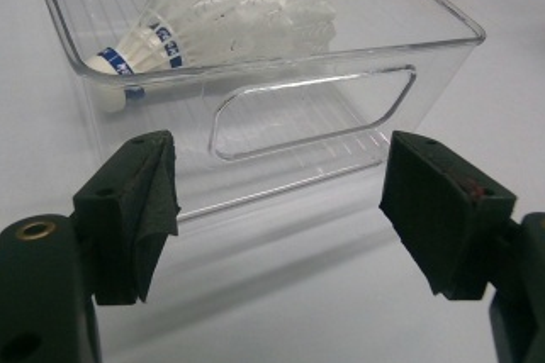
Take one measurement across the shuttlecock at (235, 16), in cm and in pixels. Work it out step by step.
Real size ≈ 10.3 cm
Edges: (131, 28), (332, 6)
Size in pixels = √((332 − 131)² + (28 − 6)²) = 202 px
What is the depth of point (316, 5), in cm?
19.2
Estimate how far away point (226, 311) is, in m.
0.14
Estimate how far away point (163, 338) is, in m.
0.12
